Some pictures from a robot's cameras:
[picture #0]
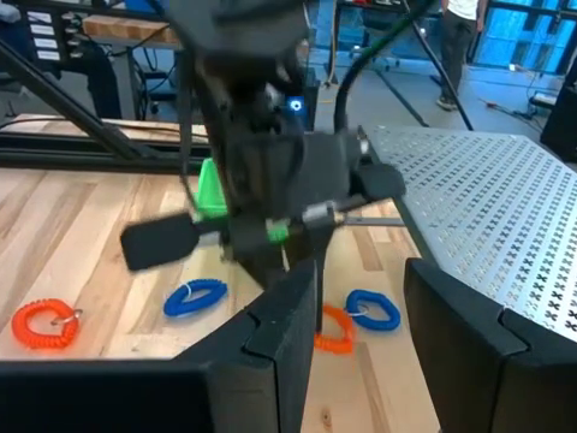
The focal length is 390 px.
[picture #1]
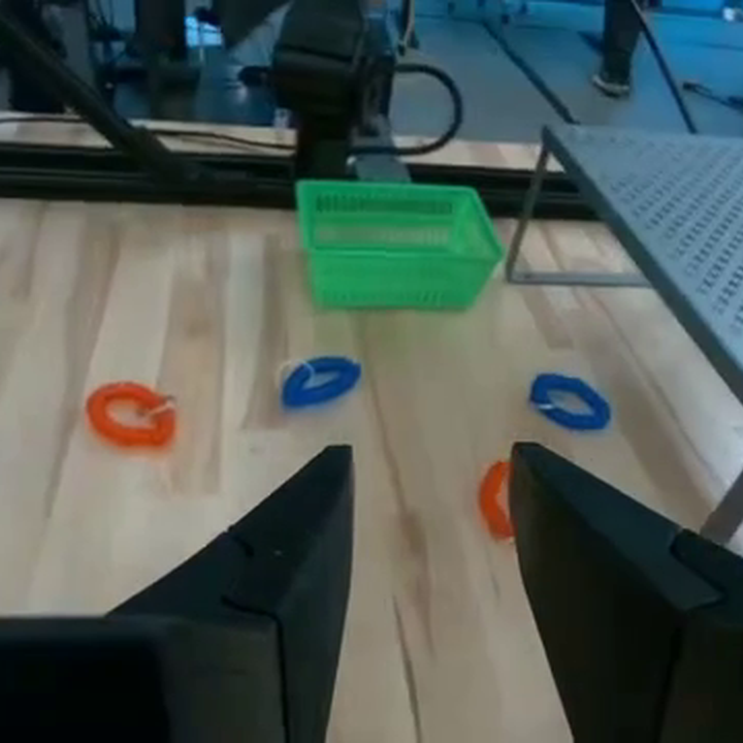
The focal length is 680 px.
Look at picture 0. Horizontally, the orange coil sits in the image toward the left.
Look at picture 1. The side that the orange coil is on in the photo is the left.
